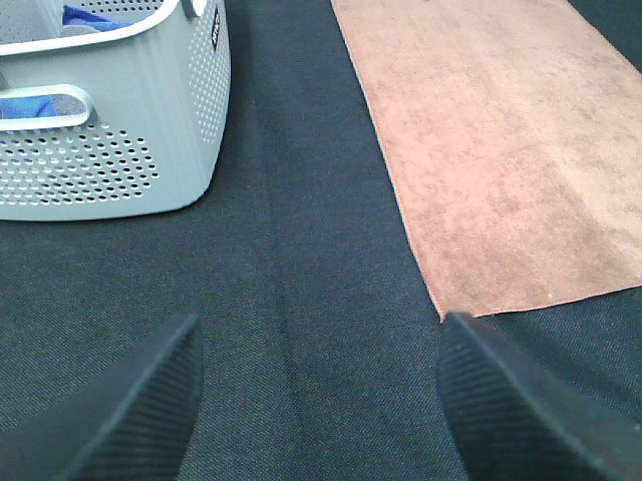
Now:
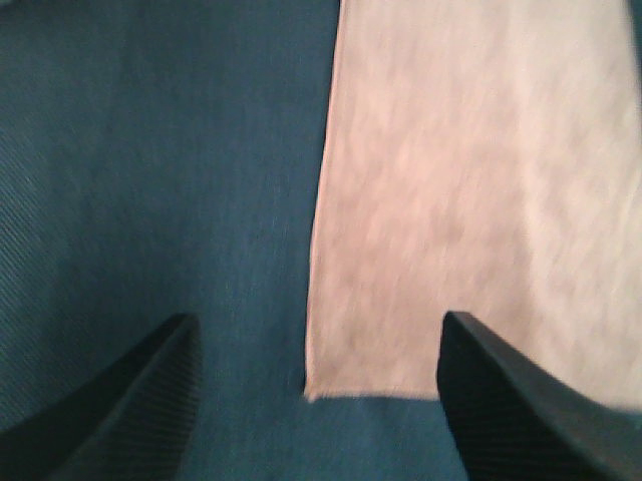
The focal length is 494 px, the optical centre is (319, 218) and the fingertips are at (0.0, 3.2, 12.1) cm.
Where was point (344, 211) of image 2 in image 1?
[423, 219]
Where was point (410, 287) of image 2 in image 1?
[493, 247]
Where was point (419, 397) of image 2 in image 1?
[534, 307]
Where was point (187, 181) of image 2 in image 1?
[323, 240]
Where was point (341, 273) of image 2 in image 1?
[437, 253]
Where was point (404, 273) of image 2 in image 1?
[484, 240]
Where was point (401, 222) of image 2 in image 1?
[467, 213]
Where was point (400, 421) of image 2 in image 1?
[525, 325]
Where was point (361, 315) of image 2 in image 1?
[463, 271]
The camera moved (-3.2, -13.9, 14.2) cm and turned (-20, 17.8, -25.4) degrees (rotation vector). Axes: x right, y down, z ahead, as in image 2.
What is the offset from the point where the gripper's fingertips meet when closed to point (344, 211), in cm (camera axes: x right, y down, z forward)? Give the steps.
Match in image 1: (423, 219)
Lens distortion: small
Corrected for the turn = (423, 219) rotated by (20, -17.8, 25.4) degrees = (301, 58)
Shift in y = 58 - 211 = -153 px
Pixels from centre = 58 - 218 = -160 px
Depth = (focal length · move down - pixels from centre · move ahead) / shift = (494 · (-13.9) - (-160) · 14.2) / (-153) = (-6866.6 - (-2272)) / (-153) = -4594.6 / (-153) = 30.0 cm
Right of the camera = (x - centre x) · depth / focal length = (344 - 319) · 30.0 / 494 = 1.5 cm
Down from the camera = (y - centre y) · depth / focal length = (211 - 218) · 30.0 / 494 = -0.4 cm
Offset = (right, down, depth) - fingertips = (1.5, -0.4, 30.0) - (0.0, 3.2, 12.1) = (1.5, -3.6, 17.9) cm
Between the fingers? no
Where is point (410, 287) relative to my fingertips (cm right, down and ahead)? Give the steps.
Match in image 1: (493, 247)
Lens distortion: small
Corrected for the turn = (493, 247) rotated by (20, -17.8, 25.4) degrees = (348, 116)
Shift in y = 116 - 287 = -171 px
Pixels from centre = 116 - 218 = -102 px
Depth = (focal length · move down - pixels from centre · move ahead) / shift = (494 · (-13.9) - (-102) · 14.2) / (-171) = (-6866.6 - (-1448.4)) / (-171) = -5418.2 / (-171) = 31.7 cm
Right of the camera = (x - centre x) · depth / focal length = (410 - 319) · 31.7 / 494 = 5.8 cm
Down from the camera = (y - centre y) · depth / focal length = (287 - 218) · 31.7 / 494 = 4.4 cm
Offset = (right, down, depth) - fingertips = (5.8, 4.4, 31.7) - (0.0, 3.2, 12.1) = (5.8, 1.2, 19.6) cm
Between the fingers? no
